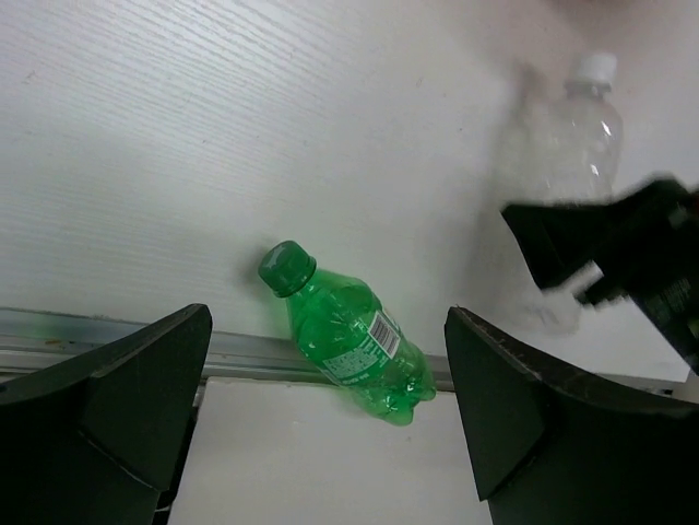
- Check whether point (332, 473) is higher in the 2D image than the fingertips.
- no
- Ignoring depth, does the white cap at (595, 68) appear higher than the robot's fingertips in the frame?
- yes
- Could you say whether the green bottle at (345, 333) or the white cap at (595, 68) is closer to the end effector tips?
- the green bottle
